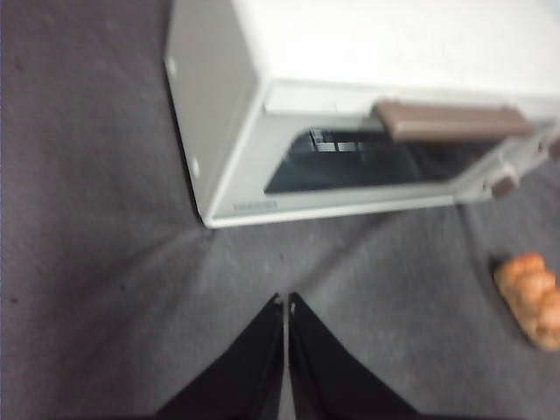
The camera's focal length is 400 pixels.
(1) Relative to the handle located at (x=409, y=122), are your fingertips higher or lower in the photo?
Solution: lower
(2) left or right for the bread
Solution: right
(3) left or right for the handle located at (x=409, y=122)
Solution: right
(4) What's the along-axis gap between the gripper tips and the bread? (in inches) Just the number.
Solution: 10.9
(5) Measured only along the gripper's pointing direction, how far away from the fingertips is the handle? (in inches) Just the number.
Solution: 5.6
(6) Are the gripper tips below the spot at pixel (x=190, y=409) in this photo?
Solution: no
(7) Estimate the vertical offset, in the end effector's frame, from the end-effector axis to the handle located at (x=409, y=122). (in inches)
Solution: 1.4 up
